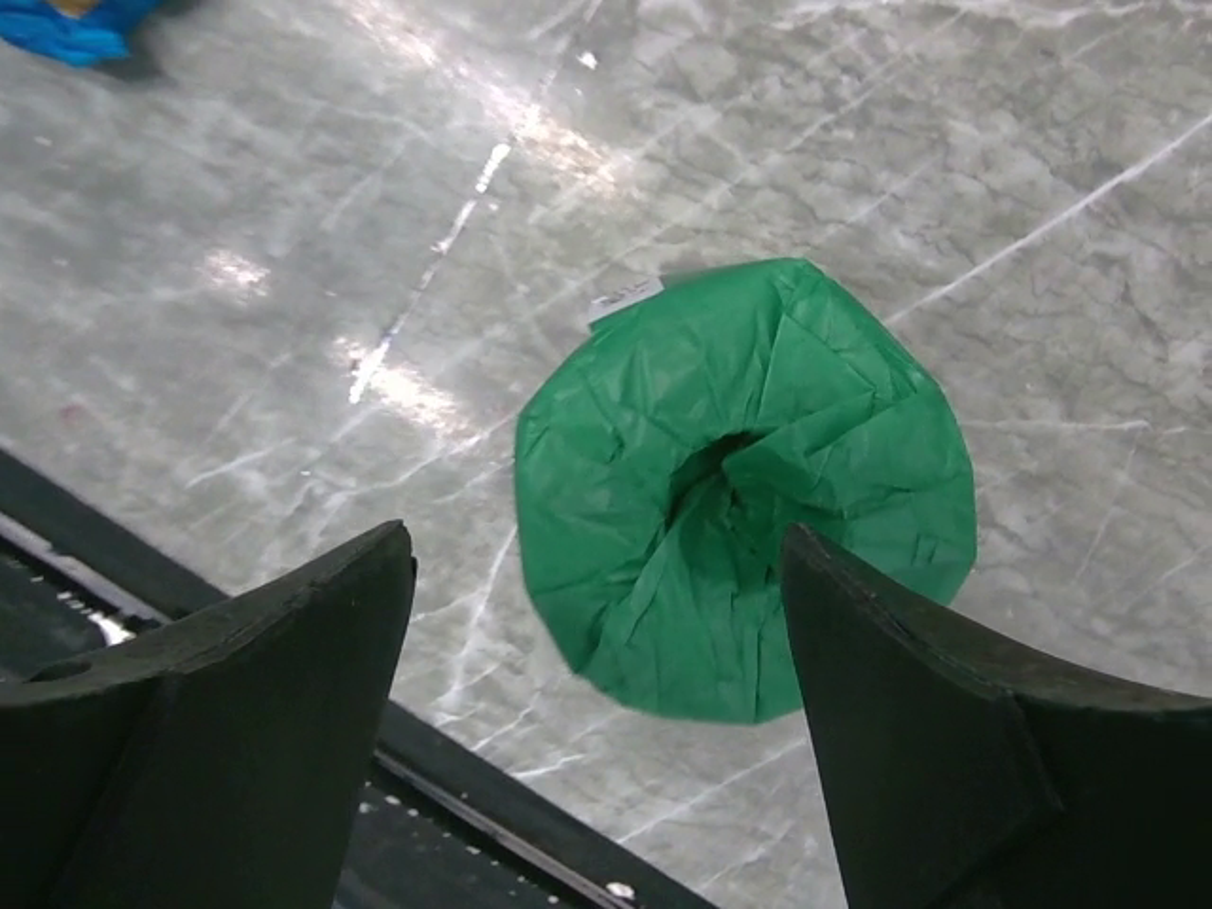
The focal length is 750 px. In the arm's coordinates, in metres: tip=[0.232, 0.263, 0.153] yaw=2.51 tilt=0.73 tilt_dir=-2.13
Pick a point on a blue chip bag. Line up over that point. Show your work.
Blue chip bag: pixel (82, 33)
Spot straight below the gripper: (606, 511)
Error right in the image ≈ -0.186 m
Error up in the image ≈ 0.143 m
Image right, in the arm's axes = (cos(yaw), sin(yaw)) = (cos(2.51), sin(2.51)) = (-0.807, 0.590)
Image up, in the arm's axes = (-sin(yaw), cos(yaw)) = (-0.590, -0.807)
Move = error right * image right + error up * image up = -0.186 * (-0.807, 0.590) + 0.143 * (-0.590, -0.807) = (0.066, -0.225) m
Goal = tip + move = (0.232, 0.263) + (0.066, -0.225) = (0.298, 0.038) m
Length of the move = sqrt(0.066^2 + (-0.225)^2) = 0.234 m
Already lined up (within 0.02 m)? 0.234 >= 0.02, so no
